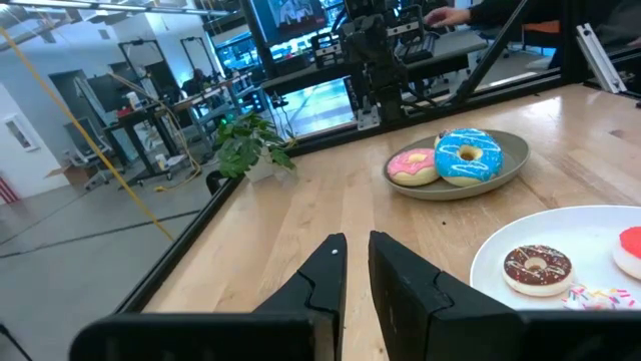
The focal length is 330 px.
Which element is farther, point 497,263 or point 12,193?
point 12,193

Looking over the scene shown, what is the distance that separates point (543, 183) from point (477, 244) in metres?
0.136

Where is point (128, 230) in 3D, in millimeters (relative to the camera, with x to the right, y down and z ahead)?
(-1708, 405, 2827)

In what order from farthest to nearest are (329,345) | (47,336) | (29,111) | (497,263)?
(29,111)
(47,336)
(497,263)
(329,345)

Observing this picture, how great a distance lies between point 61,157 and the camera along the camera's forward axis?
4.393 m

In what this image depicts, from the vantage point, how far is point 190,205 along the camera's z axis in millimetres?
2904

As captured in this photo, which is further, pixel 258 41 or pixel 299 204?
pixel 258 41

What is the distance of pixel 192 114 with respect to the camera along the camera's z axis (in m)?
3.874

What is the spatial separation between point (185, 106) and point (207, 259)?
3.805 metres

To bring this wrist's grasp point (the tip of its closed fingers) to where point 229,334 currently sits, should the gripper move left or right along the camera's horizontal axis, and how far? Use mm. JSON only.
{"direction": "left", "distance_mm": 21}

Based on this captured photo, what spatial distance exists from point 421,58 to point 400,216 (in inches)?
31.91

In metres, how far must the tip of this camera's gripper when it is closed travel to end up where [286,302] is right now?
0.051

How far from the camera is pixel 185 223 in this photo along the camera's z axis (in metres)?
2.606

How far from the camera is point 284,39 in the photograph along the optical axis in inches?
46.63

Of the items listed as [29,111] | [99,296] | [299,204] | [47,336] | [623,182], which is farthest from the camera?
[29,111]

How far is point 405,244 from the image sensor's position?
368mm

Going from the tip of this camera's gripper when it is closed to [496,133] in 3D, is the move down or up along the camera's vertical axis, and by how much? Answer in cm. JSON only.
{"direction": "up", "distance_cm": 9.5}

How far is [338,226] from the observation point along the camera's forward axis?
1.457ft

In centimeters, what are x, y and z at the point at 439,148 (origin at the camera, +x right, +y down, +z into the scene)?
(15.7, -4.7, 43.7)

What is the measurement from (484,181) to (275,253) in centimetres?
28.1

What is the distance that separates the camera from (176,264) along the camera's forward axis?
487 millimetres

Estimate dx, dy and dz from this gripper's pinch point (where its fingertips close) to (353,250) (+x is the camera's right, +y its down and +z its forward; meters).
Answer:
(0.026, 0.060, 0.279)

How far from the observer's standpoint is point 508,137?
466 millimetres

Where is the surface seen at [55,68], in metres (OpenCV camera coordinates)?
(-3.073, -1.323, 3.684)

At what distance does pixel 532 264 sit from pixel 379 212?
0.667 feet

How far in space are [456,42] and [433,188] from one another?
902 mm

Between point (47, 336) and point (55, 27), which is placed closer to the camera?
point (47, 336)
